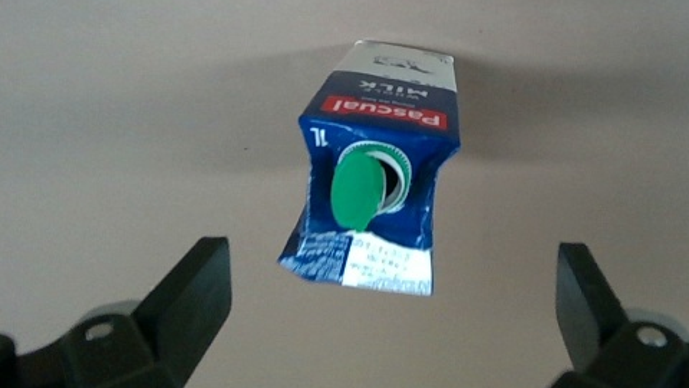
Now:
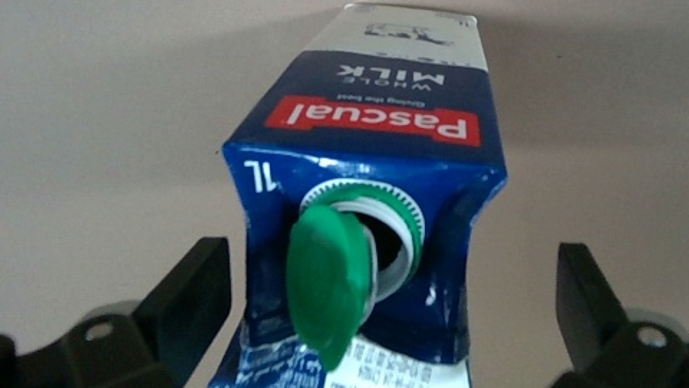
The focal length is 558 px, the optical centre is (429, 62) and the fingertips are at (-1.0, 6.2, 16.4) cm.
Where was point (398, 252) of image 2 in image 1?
[396, 183]
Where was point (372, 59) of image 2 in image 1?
[381, 79]
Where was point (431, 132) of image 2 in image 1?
[418, 121]
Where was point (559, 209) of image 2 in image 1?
[507, 209]
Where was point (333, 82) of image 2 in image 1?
[358, 90]
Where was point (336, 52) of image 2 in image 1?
[357, 73]
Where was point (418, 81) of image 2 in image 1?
[410, 93]
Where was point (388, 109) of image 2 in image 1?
[392, 107]
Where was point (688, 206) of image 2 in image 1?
[606, 212]
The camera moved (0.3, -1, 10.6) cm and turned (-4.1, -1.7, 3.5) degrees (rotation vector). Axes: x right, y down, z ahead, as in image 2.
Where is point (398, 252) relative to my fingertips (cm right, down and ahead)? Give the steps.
Same point in image 1: (396, 183)
Lens distortion: small
With the camera's turn undone = (396, 183) rotated by (4.1, 1.7, -3.5) degrees = (419, 143)
Parallax in y = 143 - 252 = -109 px
Pixels from centre = 143 - 62 = 81 px
Depth = (focal length × move down - pixels from centre × move ahead) / parallax = (558 × (-1) - 81 × 10.6) / (-109) = (-558 - 858.6) / (-109) = -1416.6 / (-109) = 13.0 cm
Right of the camera = (x - centre x) × depth / focal length = (398 - 429) × 13.0 / 558 = -0.7 cm
Down from the camera = (y - centre y) × depth / focal length = (252 - 62) × 13.0 / 558 = 4.4 cm
From the fingertips = (right, down, depth) - fingertips = (-0.7, 4.4, 13.0) - (-1.0, 6.2, 16.4) = (0.3, -1.8, -3.4) cm
Is that point where the fingertips would close? no
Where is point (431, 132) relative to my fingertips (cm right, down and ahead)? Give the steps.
Same point in image 1: (418, 121)
Lens distortion: small
With the camera's turn undone = (418, 121) rotated by (4.1, 1.7, -3.5) degrees = (437, 81)
Parallax in y = 81 - 132 = -51 px
Pixels from centre = 81 - 62 = 19 px
Depth = (focal length × move down - pixels from centre × move ahead) / parallax = (558 × (-1) - 19 × 10.6) / (-51) = (-558 - 201.4) / (-51) = -759.4 / (-51) = 14.9 cm
Right of the camera = (x - centre x) × depth / focal length = (431 - 429) × 14.9 / 558 = 0.1 cm
Down from the camera = (y - centre y) × depth / focal length = (132 - 62) × 14.9 / 558 = 1.9 cm
From the fingertips = (right, down, depth) - fingertips = (0.1, 1.9, 14.9) - (-1.0, 6.2, 16.4) = (1.1, -4.3, -1.5) cm
Is that point where the fingertips would close? no
